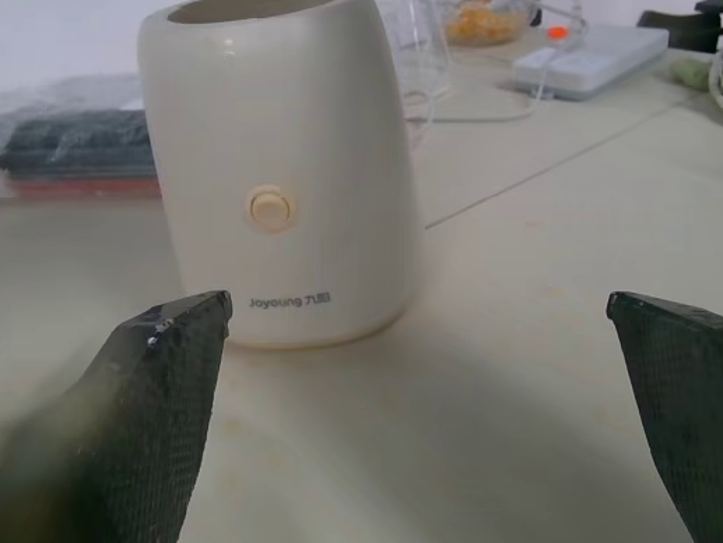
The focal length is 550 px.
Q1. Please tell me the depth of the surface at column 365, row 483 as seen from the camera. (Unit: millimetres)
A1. 202 mm

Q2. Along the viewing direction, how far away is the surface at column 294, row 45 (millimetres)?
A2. 214 mm

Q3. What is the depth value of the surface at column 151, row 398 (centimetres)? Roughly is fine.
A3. 7 cm

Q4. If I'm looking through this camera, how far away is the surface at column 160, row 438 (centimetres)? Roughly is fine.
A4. 7 cm

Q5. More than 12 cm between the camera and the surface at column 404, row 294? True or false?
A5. true

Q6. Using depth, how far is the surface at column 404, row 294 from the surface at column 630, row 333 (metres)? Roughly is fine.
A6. 0.19 m

